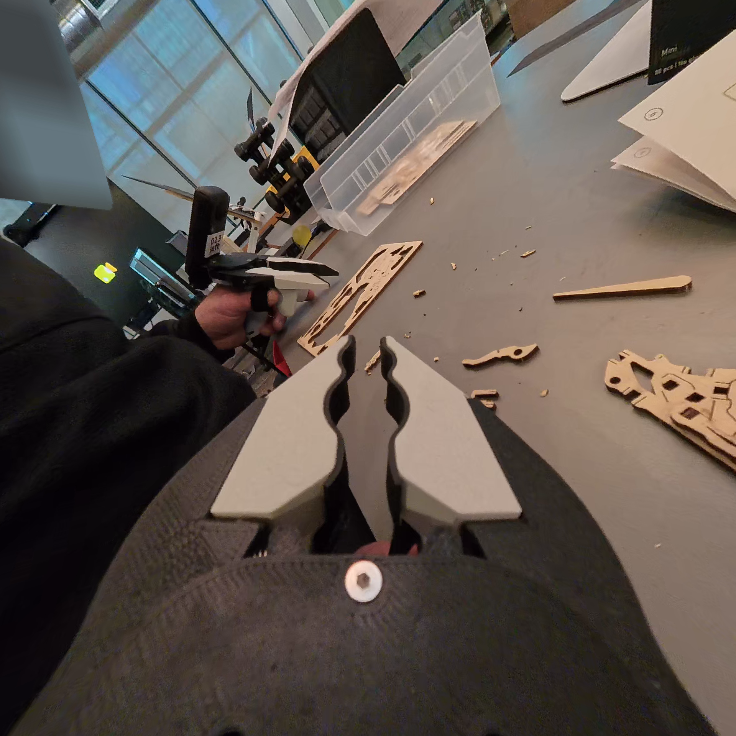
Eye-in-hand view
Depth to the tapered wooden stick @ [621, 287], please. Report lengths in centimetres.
15 centimetres
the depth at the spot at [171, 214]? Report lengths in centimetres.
411 centimetres
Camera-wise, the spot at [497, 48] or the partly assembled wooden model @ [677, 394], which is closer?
the partly assembled wooden model @ [677, 394]
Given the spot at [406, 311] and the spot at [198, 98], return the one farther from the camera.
the spot at [198, 98]
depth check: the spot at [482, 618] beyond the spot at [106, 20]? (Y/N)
N
